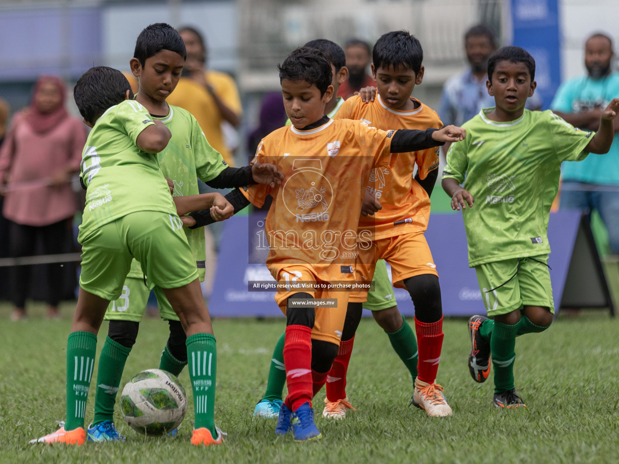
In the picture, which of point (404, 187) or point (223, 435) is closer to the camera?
point (223, 435)

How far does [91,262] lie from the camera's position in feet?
23.6

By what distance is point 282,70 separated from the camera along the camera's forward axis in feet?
25.2

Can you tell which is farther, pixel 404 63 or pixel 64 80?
pixel 64 80

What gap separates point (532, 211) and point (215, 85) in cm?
735

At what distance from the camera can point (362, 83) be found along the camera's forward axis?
12.9 m

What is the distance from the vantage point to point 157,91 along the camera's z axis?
26.1 ft

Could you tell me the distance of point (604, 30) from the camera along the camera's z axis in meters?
24.8

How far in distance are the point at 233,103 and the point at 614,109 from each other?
26.4ft

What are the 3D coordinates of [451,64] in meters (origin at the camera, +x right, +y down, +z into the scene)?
(2.20, -2.60, 26.65)

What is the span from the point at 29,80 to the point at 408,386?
28.8 m

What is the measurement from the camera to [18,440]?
750 centimetres

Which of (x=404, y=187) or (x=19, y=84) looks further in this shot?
(x=19, y=84)

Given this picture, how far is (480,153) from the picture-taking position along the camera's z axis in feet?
30.1

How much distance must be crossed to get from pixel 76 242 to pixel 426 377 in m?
12.9

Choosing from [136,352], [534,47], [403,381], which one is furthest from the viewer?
[534,47]

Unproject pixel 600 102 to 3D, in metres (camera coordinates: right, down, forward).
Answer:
(2.73, -1.22, 16.15)

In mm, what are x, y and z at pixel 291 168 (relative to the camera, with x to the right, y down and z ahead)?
(-83, -290, 7789)

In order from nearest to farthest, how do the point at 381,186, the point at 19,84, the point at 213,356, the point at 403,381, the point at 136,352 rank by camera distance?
1. the point at 213,356
2. the point at 381,186
3. the point at 403,381
4. the point at 136,352
5. the point at 19,84

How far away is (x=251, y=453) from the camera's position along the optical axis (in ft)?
21.7

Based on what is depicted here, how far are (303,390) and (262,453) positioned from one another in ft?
2.30

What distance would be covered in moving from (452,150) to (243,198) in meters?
1.76

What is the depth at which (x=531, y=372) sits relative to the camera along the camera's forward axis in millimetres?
10709
